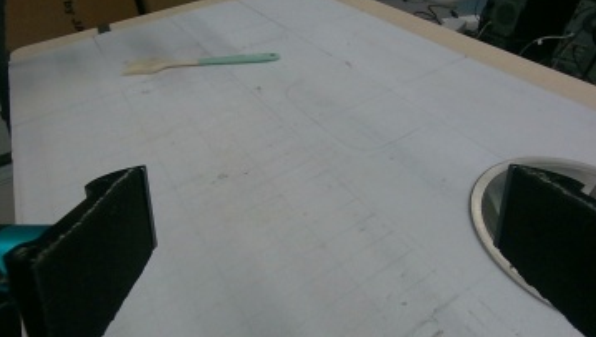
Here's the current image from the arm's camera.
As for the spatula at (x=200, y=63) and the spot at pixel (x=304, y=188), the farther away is the spatula at (x=200, y=63).
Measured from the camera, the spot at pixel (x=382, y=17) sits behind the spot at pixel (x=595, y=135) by 251 mm.
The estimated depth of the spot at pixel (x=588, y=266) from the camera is 69 mm.
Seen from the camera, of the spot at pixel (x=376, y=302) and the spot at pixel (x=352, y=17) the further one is the spot at pixel (x=352, y=17).
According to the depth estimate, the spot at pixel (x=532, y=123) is 348 mm from the camera.
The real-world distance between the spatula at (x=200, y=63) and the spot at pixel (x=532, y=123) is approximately 381 mm.
